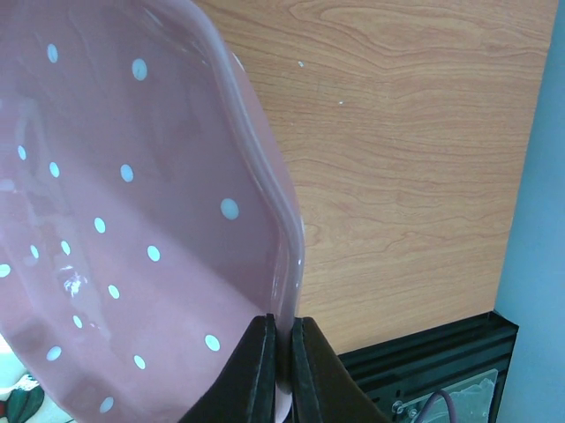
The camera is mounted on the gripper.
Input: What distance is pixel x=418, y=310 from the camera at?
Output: Maybe 39.6 centimeters.
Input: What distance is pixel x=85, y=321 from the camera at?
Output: Maybe 16.7 centimeters.
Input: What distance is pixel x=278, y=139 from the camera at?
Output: Maybe 27.5 centimeters.
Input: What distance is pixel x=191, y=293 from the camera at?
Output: Maybe 12.5 centimeters.
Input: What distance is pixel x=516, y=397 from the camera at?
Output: Maybe 50.4 centimeters.
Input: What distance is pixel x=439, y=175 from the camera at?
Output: Maybe 35.8 centimeters.
